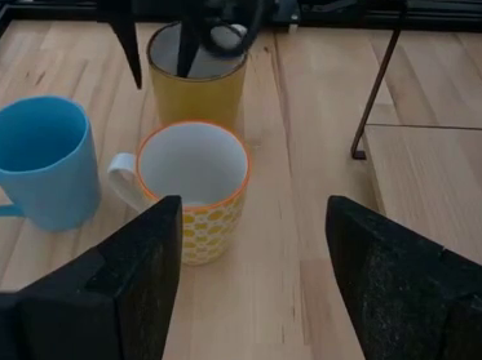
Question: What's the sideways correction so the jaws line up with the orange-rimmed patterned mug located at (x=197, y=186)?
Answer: Looks like 0.033 m to the left.

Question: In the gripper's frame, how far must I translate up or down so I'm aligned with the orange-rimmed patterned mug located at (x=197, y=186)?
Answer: Move 0.092 m down.

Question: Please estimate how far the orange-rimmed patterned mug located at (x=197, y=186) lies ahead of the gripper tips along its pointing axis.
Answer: The orange-rimmed patterned mug located at (x=197, y=186): 0.214 m.

